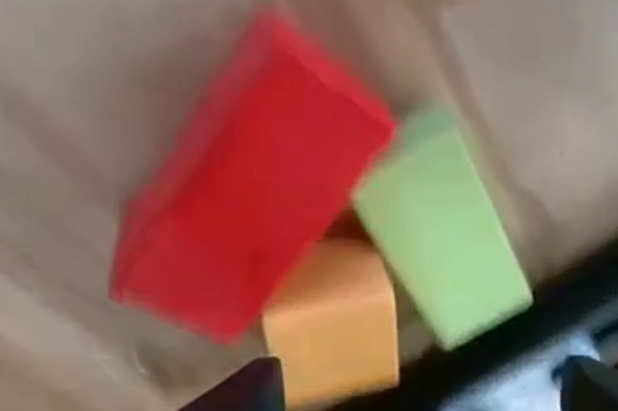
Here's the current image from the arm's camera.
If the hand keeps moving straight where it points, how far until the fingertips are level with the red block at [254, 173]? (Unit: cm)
2.3 centimeters.
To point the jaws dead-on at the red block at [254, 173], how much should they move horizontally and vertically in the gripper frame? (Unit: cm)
3.4 centimeters left, 3.3 centimeters up.
